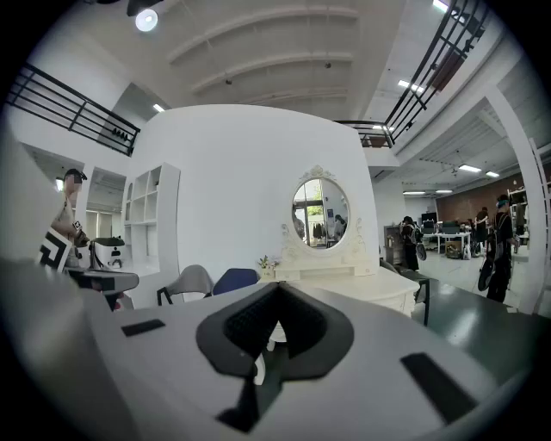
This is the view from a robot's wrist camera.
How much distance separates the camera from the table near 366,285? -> It's about 0.648 meters away.
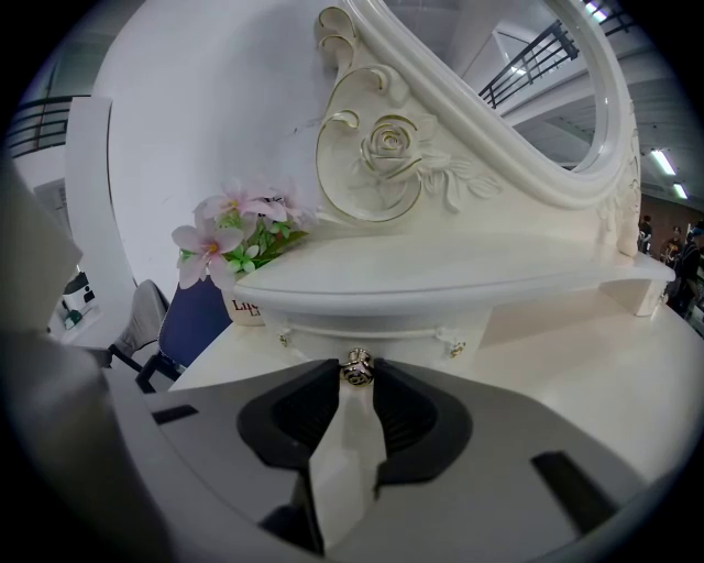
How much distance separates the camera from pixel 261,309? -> It's about 0.121 meters away.
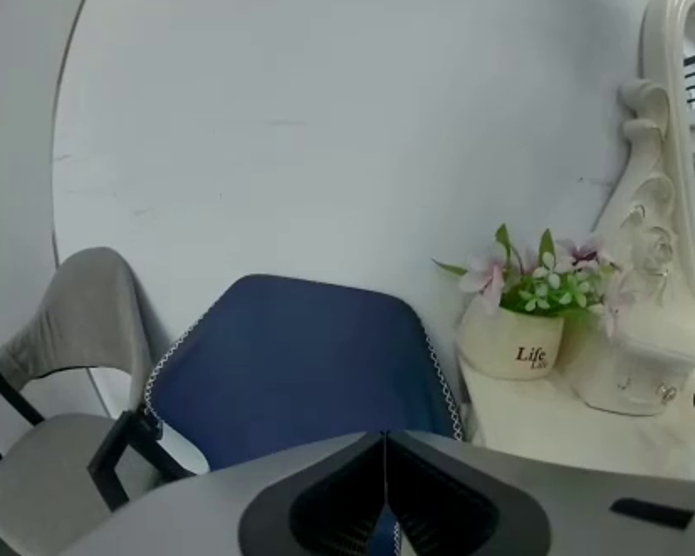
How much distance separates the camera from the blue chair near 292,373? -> It's about 0.312 meters away.
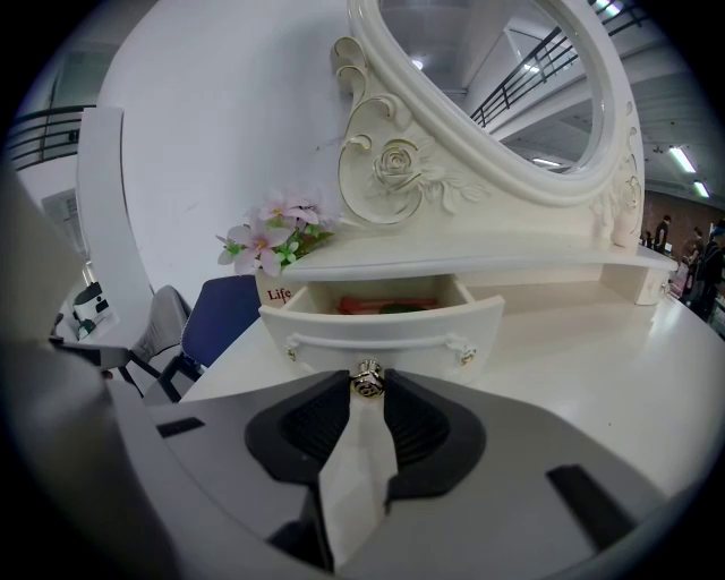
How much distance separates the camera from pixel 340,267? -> It's about 0.141 meters away.
